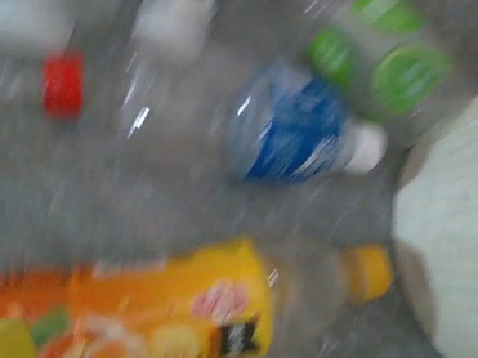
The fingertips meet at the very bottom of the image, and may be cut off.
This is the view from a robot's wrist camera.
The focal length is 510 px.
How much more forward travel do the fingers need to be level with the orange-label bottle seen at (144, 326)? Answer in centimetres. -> about 9.7 centimetres
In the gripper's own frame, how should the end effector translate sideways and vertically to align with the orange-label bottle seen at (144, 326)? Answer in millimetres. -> 62 millimetres left; 92 millimetres down
